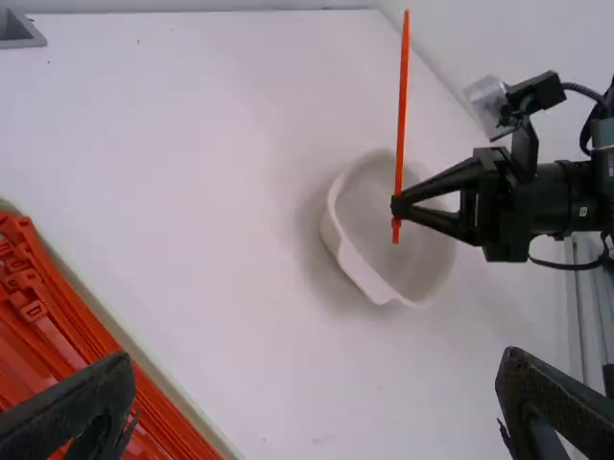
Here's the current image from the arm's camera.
[request] how far to strafe and how far to raise or lower to aim at the small grey bracket at column 20, row 34
[m] Count left and down as positive.
[reply] [+0.217, -0.084]
[request] What distance is the white shallow plastic dish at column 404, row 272 from the robot's fingertips? [m]
[reply] 0.318
[request] How far past the fingertips, in the pointing direction, is the small grey bracket at column 20, row 34? [m]
[reply] 0.240
